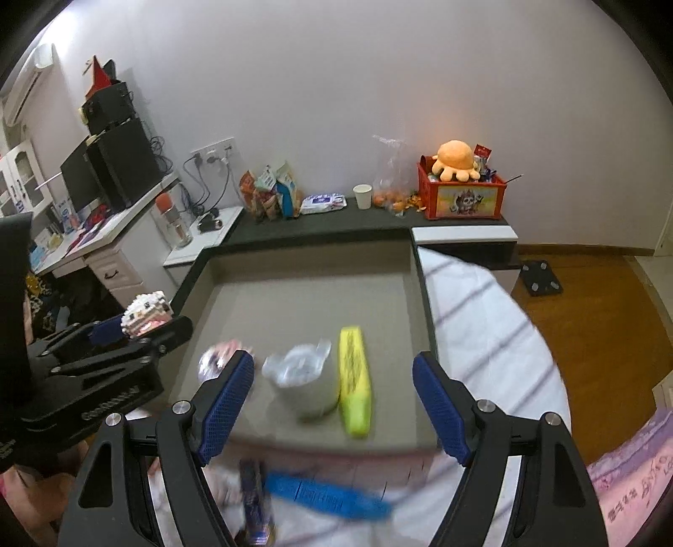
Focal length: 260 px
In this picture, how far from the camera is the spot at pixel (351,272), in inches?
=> 12.9 inches
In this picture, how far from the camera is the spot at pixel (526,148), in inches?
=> 32.0 inches
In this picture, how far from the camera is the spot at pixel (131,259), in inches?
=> 31.9 inches
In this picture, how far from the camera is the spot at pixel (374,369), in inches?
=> 9.3 inches
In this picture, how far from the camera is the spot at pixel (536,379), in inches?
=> 7.3 inches
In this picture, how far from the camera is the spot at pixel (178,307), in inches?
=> 11.0 inches
